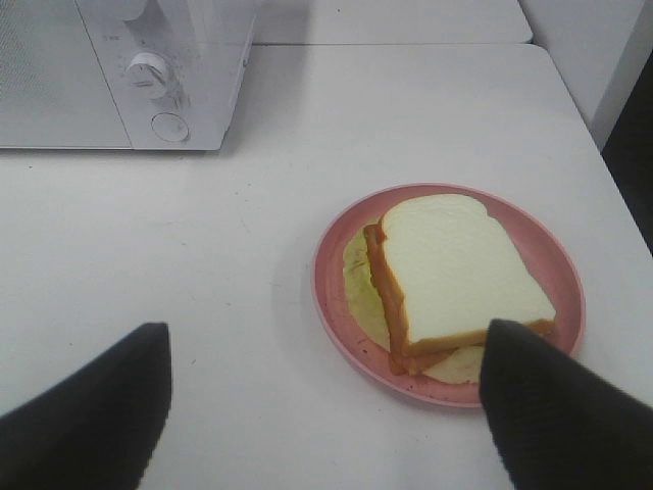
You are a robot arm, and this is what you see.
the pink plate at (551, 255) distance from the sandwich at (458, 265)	95 millimetres.
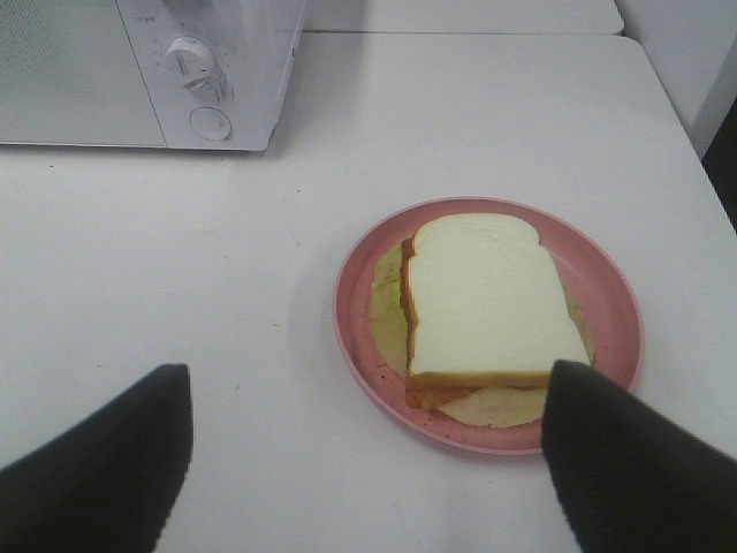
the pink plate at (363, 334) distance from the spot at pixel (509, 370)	109 millimetres.
